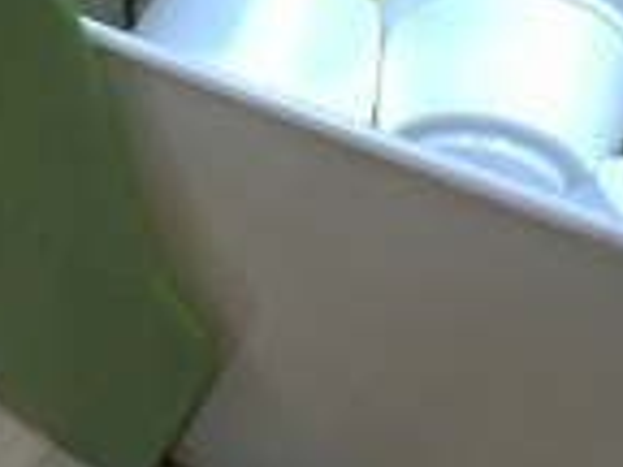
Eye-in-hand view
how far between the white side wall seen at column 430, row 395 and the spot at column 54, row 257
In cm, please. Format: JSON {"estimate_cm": 7}
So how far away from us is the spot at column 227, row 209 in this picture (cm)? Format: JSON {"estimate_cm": 11}
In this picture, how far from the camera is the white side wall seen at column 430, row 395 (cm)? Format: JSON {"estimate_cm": 11}
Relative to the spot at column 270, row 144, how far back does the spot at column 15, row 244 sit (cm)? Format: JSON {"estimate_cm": 6}
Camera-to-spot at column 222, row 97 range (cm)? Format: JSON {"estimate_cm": 9}
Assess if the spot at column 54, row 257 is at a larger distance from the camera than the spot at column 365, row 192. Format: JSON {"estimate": true}
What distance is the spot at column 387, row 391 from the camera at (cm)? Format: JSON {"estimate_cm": 12}
